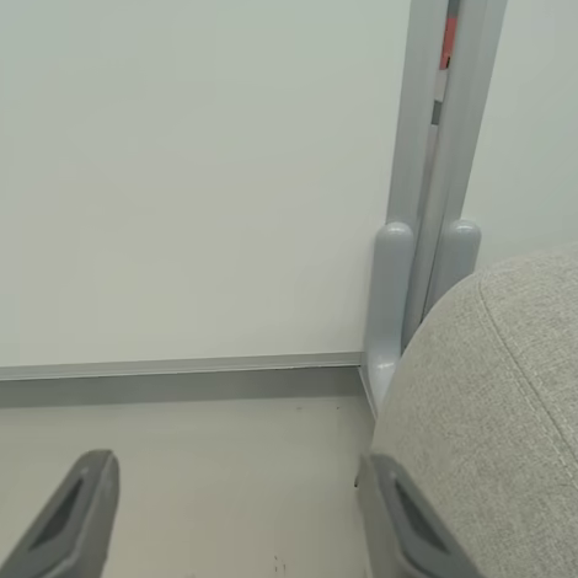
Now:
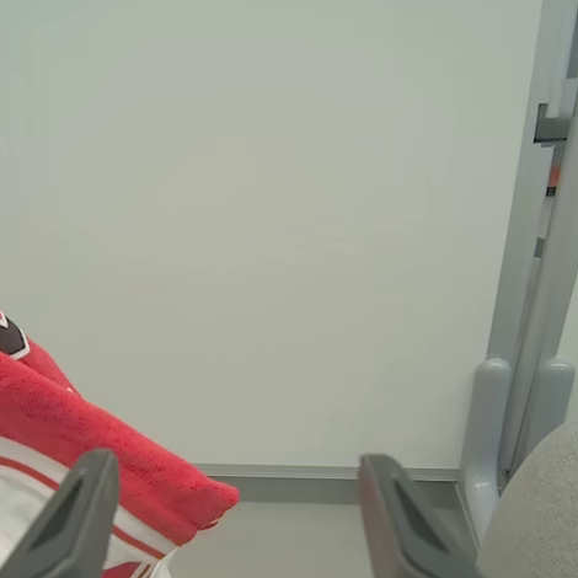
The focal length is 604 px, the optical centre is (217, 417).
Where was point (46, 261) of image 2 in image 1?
out of view
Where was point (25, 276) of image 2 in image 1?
out of view
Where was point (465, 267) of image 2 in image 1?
[359, 112]
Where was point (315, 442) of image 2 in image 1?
[206, 330]
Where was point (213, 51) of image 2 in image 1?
out of view
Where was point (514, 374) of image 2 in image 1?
[417, 240]
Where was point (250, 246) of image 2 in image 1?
[106, 92]
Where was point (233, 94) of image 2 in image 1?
out of view
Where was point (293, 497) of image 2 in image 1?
[190, 393]
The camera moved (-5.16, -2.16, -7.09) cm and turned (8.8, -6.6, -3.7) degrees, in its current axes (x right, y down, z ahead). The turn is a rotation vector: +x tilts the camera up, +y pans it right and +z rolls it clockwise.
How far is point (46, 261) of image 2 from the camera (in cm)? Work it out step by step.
Match in image 1: out of view, so can't triangulate
Depth by eye ≈ 65.7 cm
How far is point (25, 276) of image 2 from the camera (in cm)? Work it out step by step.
Match in image 1: out of view, so can't triangulate
Depth by eye ≈ 66.9 cm
